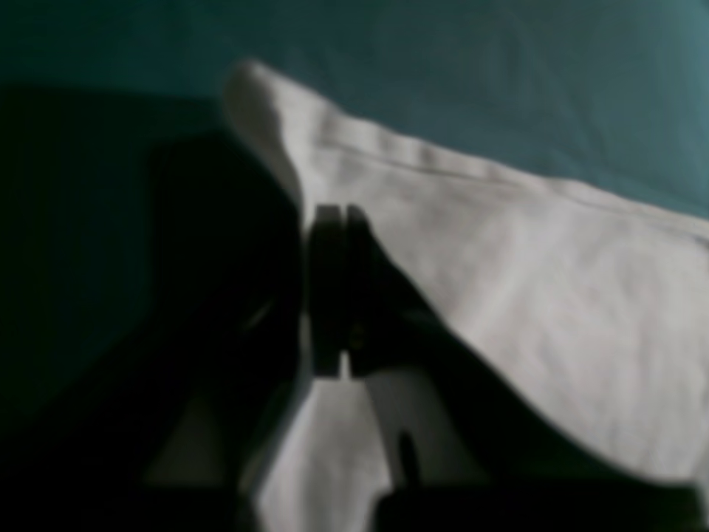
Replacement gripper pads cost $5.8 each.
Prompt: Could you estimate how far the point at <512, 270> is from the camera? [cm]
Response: around 17.1 cm

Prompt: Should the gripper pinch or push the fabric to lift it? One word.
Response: Pinch

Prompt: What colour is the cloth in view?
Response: The cloth is off-white.

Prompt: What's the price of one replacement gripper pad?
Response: $5.8 each

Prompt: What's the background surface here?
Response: A dark teal surface

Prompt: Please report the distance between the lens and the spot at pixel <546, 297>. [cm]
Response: around 18.3 cm

